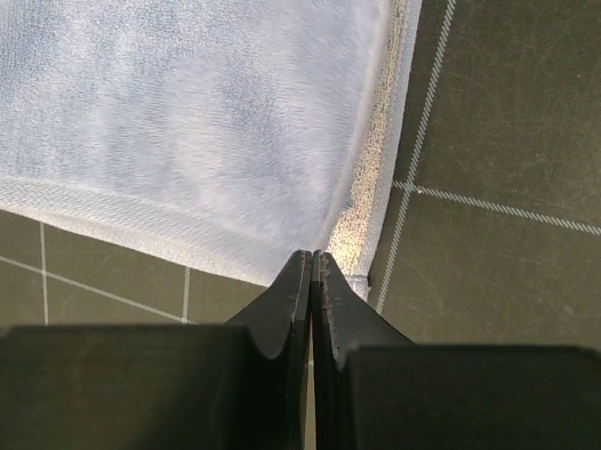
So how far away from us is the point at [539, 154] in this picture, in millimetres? 178 millimetres
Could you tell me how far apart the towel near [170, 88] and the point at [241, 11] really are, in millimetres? 46 millimetres
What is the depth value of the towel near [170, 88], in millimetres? 203 millimetres
